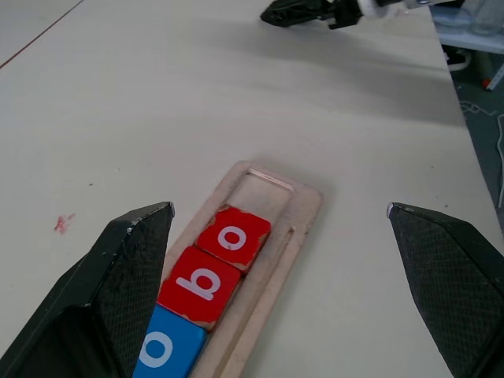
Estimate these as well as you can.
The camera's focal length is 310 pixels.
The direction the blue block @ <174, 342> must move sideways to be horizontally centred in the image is right.
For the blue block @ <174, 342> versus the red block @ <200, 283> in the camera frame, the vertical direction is down.
